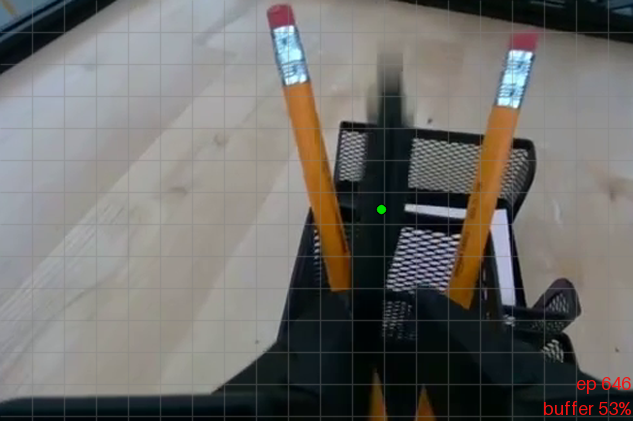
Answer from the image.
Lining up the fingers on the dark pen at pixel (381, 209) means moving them 0.1 cm to the right and 2.2 cm up.
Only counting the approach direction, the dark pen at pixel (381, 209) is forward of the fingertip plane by 1.0 cm.
